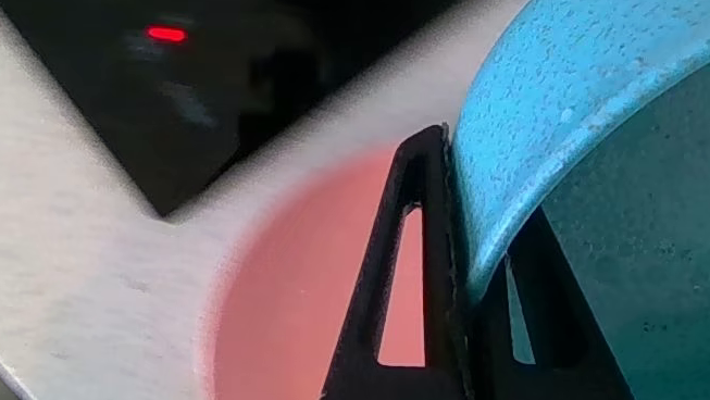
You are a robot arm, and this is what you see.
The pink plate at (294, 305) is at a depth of 339 mm.
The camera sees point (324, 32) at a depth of 329 mm.
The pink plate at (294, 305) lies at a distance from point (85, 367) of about 107 mm.
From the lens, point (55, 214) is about 337 mm away.
